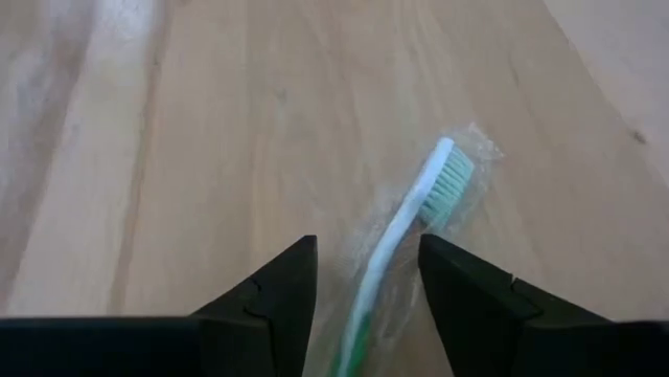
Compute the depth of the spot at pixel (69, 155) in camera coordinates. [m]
0.11 m.
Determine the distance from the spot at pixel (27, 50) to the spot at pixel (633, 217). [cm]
21 cm.
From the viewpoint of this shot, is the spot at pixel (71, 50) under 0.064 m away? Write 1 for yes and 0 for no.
0
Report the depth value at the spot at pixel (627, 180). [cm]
9 cm.
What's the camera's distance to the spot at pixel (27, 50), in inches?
5 in.
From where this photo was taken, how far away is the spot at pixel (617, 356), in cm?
4 cm.
